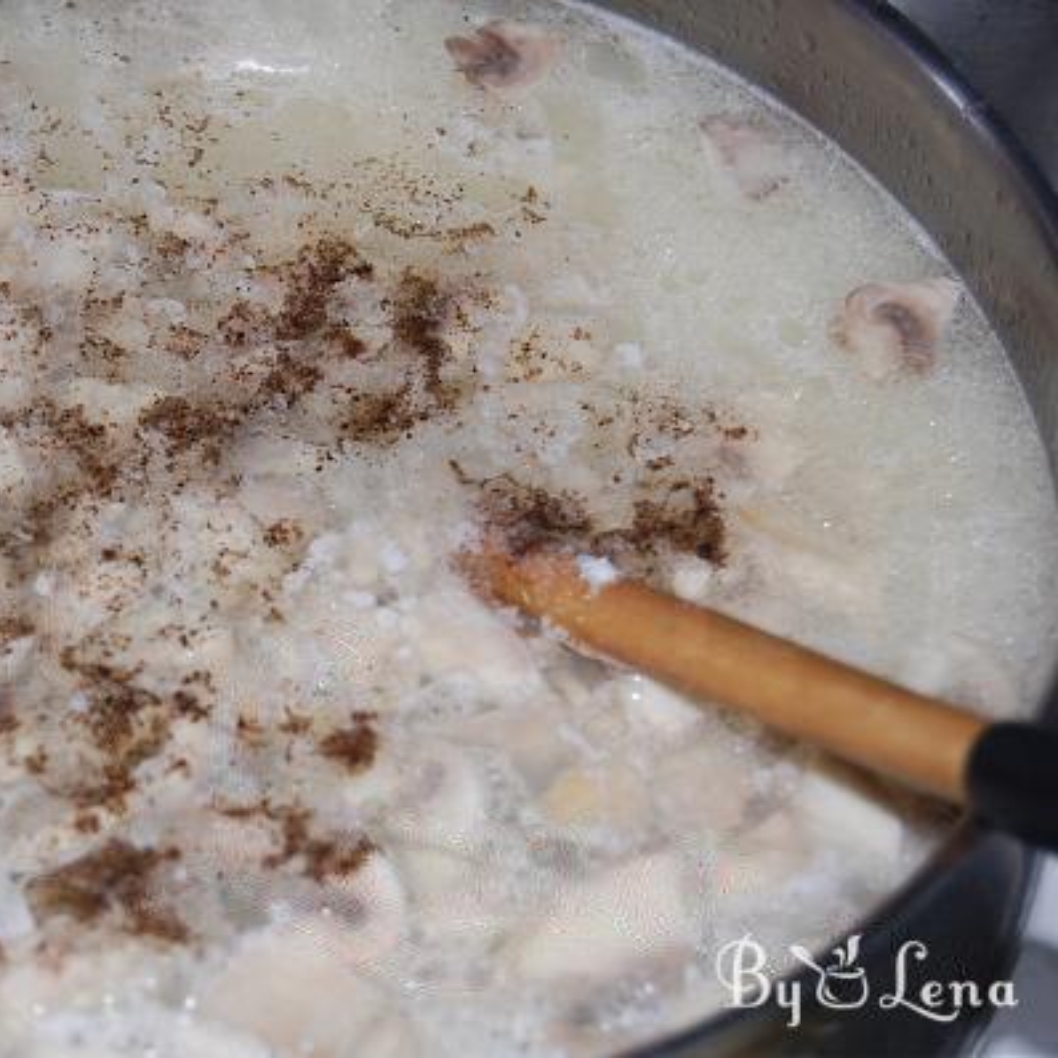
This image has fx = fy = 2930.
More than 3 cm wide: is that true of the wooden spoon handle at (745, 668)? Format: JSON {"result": false}
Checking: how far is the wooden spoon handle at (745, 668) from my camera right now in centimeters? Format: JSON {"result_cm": 52.0}
